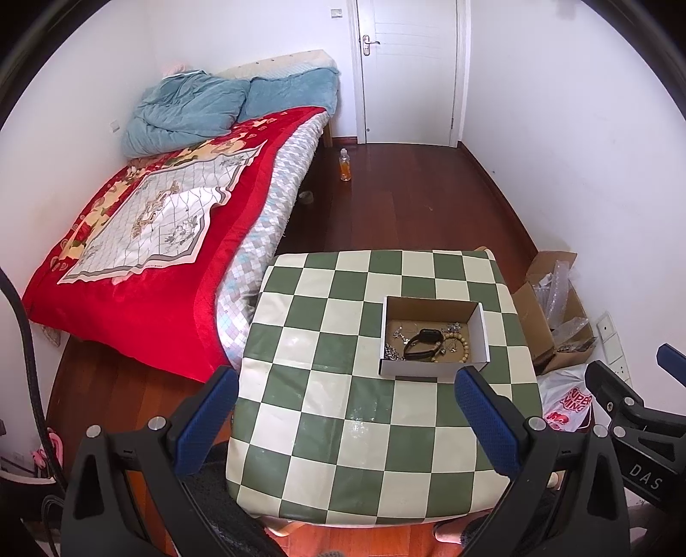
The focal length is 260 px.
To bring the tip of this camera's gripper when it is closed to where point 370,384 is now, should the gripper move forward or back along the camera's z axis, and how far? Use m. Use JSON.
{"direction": "forward", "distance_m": 0.300}

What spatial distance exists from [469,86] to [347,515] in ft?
8.456

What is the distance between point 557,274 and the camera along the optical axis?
788 mm

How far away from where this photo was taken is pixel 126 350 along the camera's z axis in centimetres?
68.0

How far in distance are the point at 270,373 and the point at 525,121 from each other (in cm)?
164.1

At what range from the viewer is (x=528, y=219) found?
1158 millimetres

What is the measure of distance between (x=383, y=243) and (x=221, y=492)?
1.206m

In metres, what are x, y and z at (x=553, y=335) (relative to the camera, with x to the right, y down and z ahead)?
(0.825, 0.177, 0.787)

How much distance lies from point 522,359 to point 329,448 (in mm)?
399

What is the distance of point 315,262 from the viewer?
0.619 metres

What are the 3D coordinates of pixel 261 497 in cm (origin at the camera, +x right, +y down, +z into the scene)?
(-13.3, 33.4, 31.2)

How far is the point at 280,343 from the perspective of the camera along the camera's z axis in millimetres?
493

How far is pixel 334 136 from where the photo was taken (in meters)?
2.100

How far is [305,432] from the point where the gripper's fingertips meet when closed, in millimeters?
330

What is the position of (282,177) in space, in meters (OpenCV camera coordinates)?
(-0.231, -0.423, 0.899)

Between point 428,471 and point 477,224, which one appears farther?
point 477,224

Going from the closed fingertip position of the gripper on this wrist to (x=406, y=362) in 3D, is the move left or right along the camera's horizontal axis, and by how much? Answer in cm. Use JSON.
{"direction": "right", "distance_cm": 9.5}

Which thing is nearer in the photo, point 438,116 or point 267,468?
point 267,468

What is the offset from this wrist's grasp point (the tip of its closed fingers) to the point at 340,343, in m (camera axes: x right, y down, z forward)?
(-0.008, 0.064, 0.355)

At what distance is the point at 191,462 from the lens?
0.062 m

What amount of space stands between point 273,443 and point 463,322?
41.7cm

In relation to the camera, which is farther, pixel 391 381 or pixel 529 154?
pixel 529 154

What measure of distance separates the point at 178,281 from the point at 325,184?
1.384 metres

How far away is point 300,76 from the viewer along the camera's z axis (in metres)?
1.497

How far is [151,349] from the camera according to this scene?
622mm

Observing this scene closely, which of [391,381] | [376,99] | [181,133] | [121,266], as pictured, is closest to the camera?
[391,381]

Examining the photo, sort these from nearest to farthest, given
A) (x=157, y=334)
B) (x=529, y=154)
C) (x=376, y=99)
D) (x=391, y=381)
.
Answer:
(x=391, y=381)
(x=157, y=334)
(x=529, y=154)
(x=376, y=99)
